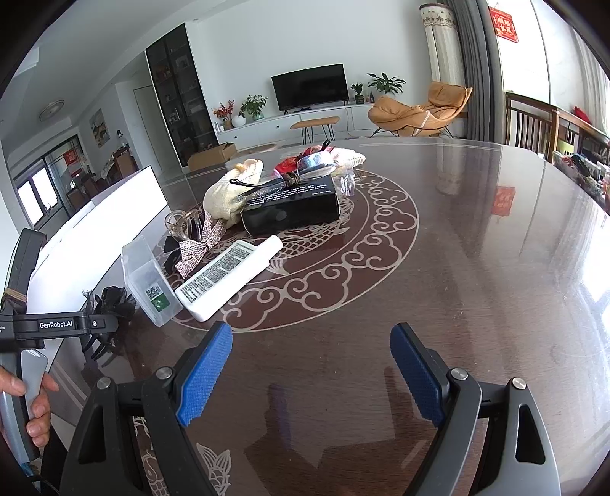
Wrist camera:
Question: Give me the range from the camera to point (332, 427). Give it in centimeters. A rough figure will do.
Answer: About 10 cm from the camera.

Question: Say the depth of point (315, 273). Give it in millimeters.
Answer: 195 mm.

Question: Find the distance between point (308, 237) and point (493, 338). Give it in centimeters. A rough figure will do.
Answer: Estimated: 19 cm.

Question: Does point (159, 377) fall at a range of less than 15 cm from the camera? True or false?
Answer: True

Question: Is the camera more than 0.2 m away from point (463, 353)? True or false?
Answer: False

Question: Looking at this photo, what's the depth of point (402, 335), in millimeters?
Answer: Estimated at 97 mm.

